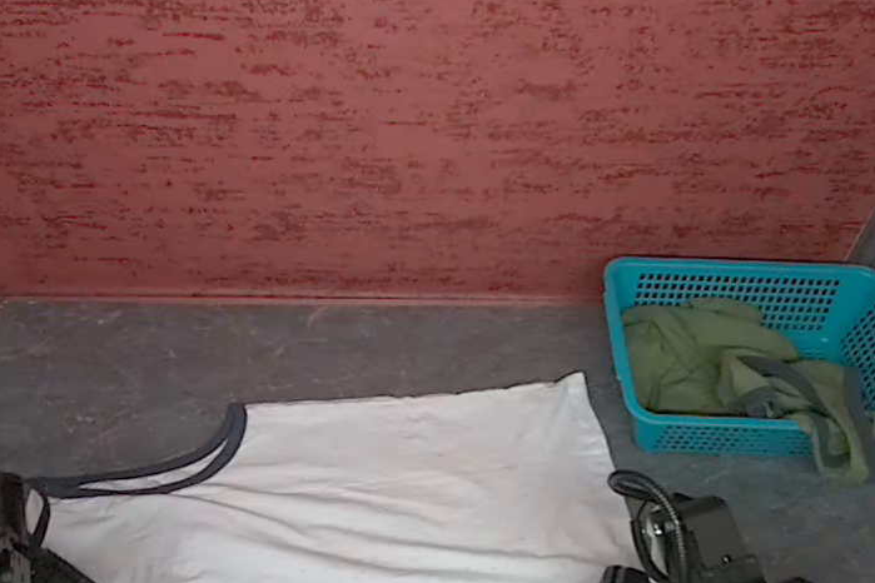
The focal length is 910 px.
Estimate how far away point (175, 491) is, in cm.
103.5
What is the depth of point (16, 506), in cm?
73.2
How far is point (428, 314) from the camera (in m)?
1.240
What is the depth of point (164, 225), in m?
1.178
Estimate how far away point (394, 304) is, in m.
1.255
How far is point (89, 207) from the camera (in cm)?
115.2
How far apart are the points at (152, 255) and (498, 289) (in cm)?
47.6
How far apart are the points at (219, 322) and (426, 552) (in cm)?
44.0
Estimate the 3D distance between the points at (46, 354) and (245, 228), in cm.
30.8
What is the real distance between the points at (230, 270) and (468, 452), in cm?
41.7
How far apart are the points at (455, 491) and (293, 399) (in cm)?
24.2
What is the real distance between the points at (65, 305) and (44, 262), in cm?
6.4
